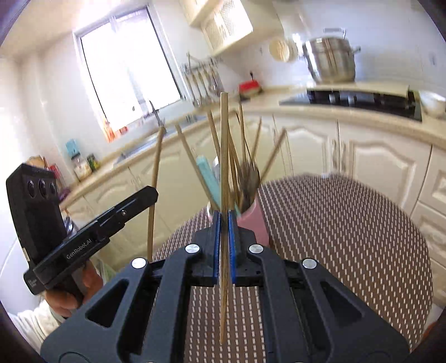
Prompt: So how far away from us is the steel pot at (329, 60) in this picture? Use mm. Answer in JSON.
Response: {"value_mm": 552}

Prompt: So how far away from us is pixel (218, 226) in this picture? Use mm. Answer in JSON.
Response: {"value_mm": 101}

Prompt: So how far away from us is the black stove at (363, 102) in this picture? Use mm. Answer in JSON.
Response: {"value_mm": 533}

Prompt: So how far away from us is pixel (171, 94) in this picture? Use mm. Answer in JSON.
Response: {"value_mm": 1589}

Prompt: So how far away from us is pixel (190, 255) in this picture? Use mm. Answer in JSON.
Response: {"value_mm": 72}

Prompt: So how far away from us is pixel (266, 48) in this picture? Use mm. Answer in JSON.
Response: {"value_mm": 1197}

